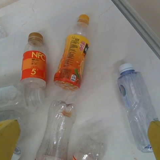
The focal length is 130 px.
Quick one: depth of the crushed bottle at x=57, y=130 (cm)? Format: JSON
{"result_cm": 25.9}
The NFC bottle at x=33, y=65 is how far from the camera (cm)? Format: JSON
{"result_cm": 30.6}
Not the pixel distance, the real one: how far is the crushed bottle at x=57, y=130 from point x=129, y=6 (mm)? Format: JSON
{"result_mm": 472}
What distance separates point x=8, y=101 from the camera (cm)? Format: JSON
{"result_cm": 26.8}
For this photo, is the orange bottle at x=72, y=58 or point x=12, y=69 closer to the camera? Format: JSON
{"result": "orange bottle at x=72, y=58"}
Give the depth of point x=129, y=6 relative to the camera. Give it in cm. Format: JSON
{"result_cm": 46.2}
